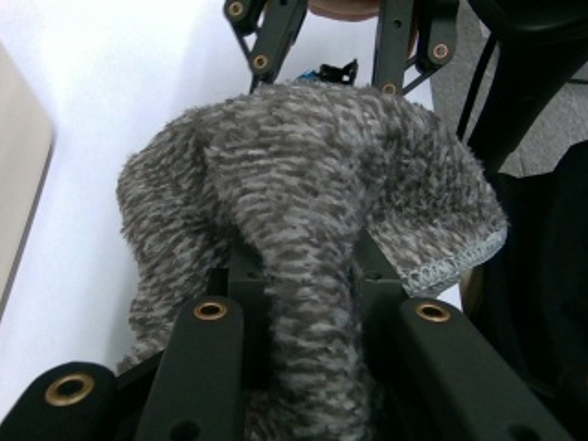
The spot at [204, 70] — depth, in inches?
12.3
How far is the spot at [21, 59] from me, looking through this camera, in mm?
303
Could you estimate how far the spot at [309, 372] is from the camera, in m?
0.072
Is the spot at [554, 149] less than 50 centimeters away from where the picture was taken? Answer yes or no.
no
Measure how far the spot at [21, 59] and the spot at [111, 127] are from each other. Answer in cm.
10.6
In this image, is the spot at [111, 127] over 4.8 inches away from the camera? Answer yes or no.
yes
